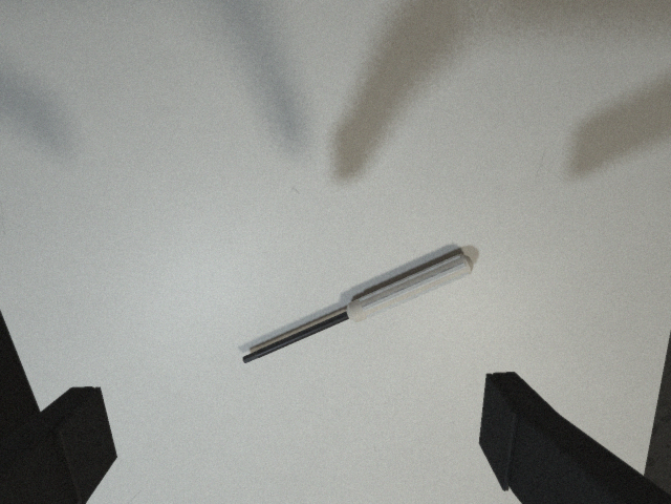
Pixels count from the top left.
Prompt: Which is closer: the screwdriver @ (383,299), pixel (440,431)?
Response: screwdriver @ (383,299)

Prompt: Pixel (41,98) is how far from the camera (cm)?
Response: 18.8

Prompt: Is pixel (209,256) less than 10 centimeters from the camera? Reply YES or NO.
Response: NO.

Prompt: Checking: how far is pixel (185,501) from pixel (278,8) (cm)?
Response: 33.0

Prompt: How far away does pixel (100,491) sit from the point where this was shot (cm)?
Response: 26.4

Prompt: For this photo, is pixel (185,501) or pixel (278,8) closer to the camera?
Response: pixel (278,8)

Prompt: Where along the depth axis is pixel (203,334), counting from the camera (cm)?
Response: 22.7

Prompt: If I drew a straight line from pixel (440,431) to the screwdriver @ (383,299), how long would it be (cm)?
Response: 11.5

